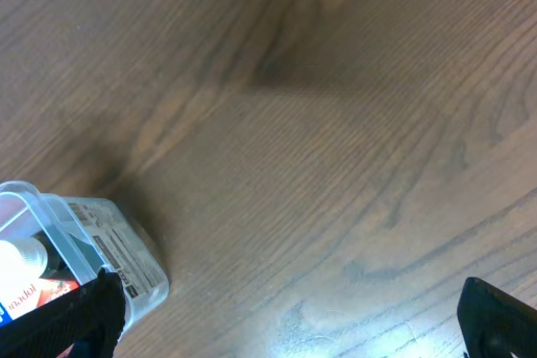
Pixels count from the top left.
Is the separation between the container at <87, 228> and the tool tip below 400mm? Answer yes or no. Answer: yes
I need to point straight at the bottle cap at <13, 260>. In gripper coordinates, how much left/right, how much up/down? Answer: left: 17cm / down: 6cm
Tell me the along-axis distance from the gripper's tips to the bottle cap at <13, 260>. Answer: 9cm
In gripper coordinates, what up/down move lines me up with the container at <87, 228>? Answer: down: 6cm
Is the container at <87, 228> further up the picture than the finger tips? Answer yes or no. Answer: yes
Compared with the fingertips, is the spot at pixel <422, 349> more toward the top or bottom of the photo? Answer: bottom
